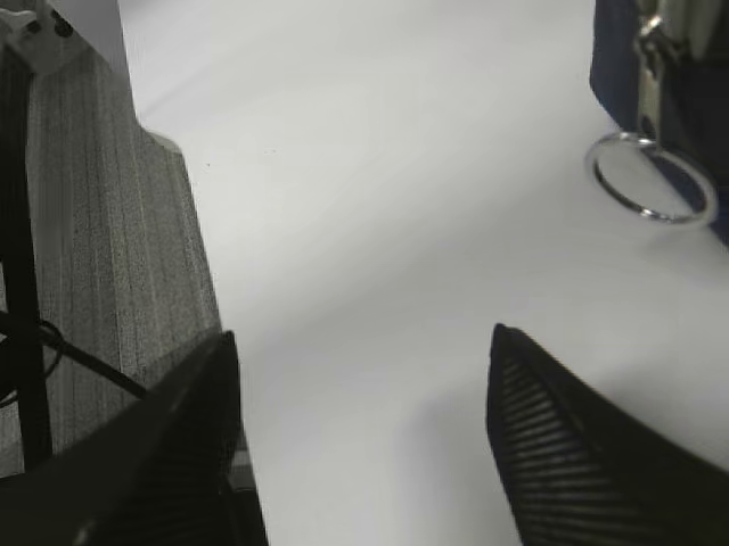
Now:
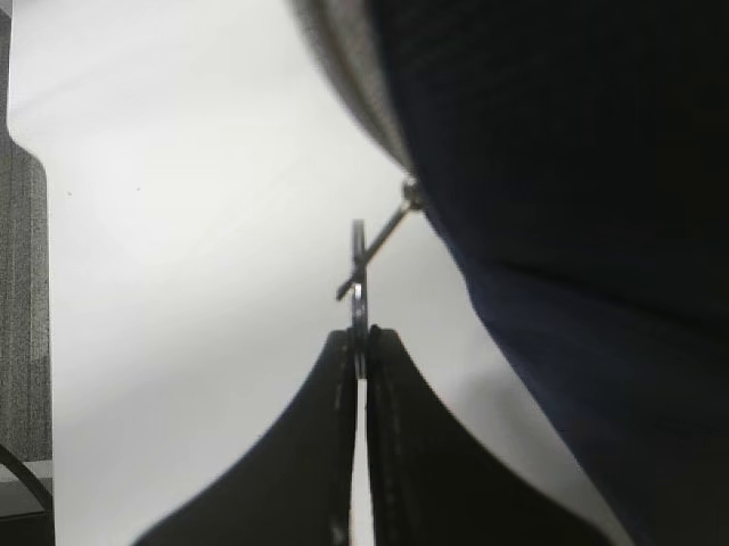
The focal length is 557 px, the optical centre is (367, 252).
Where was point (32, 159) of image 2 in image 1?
[167, 142]
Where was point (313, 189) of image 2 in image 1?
[445, 128]
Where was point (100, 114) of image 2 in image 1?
[224, 95]
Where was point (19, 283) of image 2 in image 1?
[107, 307]
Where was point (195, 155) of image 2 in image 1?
[321, 116]
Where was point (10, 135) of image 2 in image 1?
[142, 126]
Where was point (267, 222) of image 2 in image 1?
[403, 163]
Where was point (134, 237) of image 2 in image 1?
[277, 193]
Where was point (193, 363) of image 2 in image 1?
[354, 291]
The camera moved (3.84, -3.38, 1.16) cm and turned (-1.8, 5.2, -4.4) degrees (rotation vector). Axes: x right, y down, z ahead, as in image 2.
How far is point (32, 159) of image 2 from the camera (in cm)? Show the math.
In image 1: (167, 142)
Lens distortion: small
Without the rotation = (167, 142) rotated by (1.8, -5.2, 4.4) degrees = (116, 101)
Disparity in x = 116 - 32 = 84 px
Pixels from centre = 116 - 367 = -251 px
Depth = (focal length * move right - pixels from centre * move ahead) / disparity = (557 * 3.84 - (-251) * 1.16) / 84 = (2138.88 - (-291.16)) / 84 = 2430.04 / 84 = 28.9 cm
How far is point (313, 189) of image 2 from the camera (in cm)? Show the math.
In image 1: (445, 128)
Lens distortion: small
Without the rotation = (445, 128) rotated by (1.8, -5.2, 4.4) degrees = (404, 115)
Disparity in x = 404 - 313 = 91 px
Pixels from centre = 404 - 367 = 37 px
Depth = (focal length * move right - pixels from centre * move ahead) / disparity = (557 * 3.84 - 37 * 1.16) / 91 = (2138.88 - 42.92) / 91 = 2095.96 / 91 = 23.0 cm
